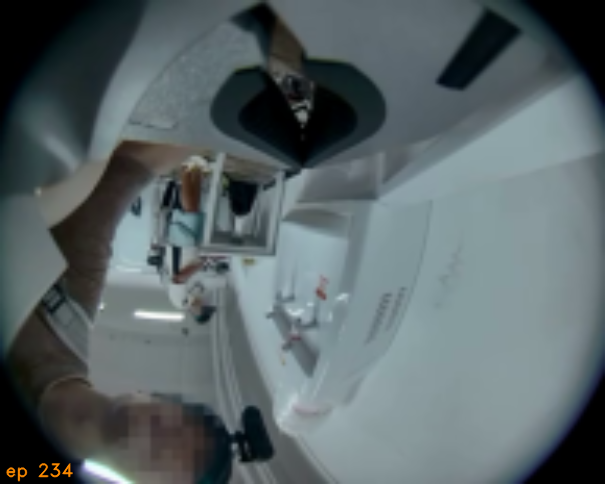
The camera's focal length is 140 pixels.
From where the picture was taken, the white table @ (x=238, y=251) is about 106 centimeters away.
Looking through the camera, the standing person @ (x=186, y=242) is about 103 centimeters away.
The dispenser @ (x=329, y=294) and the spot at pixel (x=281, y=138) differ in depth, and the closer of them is the spot at pixel (x=281, y=138).
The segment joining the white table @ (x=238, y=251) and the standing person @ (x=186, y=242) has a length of 50 centimeters.
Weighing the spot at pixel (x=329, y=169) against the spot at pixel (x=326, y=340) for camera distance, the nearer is the spot at pixel (x=326, y=340).
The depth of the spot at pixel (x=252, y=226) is 194 centimeters.
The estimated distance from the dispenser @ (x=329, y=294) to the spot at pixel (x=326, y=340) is 8 centimeters.
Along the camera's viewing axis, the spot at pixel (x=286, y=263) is 42 centimeters out.
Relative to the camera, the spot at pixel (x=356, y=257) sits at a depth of 18 centimeters.
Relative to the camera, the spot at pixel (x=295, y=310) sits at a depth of 37 centimeters.
